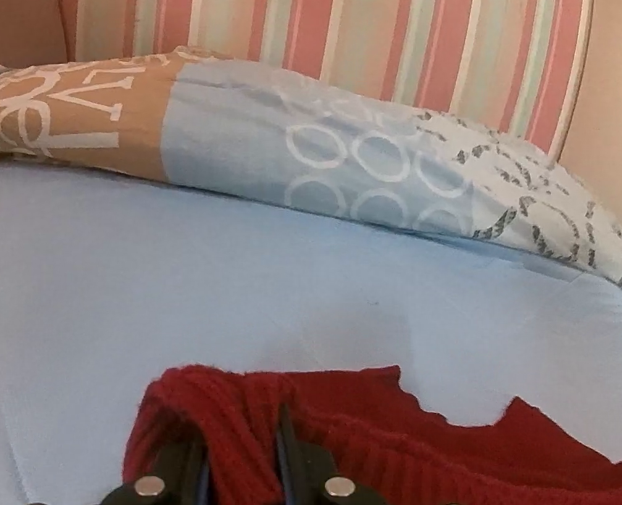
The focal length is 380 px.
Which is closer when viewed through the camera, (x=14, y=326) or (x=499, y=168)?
(x=14, y=326)

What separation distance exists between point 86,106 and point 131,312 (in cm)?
42.2

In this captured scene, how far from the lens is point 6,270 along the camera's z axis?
0.32 m

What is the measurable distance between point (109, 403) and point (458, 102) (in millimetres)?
1564

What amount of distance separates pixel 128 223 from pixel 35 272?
5.71 inches

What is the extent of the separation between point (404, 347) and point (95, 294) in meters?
0.30

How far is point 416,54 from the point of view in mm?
1312

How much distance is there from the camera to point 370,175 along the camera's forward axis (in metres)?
0.56

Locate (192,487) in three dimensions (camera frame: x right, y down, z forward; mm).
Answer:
(-25, 51, 69)

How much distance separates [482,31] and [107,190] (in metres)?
1.48

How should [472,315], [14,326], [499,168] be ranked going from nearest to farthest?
[14,326]
[472,315]
[499,168]

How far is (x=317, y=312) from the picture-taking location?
37.1cm

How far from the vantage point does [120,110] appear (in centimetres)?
52.6

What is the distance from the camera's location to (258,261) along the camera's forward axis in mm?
429

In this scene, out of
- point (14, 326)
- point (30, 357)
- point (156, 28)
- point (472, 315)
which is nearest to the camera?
point (30, 357)

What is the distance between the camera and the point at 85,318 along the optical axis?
289mm

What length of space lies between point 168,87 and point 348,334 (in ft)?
1.62

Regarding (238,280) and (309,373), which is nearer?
(309,373)

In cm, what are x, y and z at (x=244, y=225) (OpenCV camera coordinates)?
(-8.6, -3.6, 49.6)

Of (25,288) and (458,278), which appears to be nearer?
(25,288)

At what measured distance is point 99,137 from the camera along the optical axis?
1.709 ft

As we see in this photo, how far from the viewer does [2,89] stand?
535 millimetres

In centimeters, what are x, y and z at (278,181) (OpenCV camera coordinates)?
(-4.4, -10.4, 55.0)
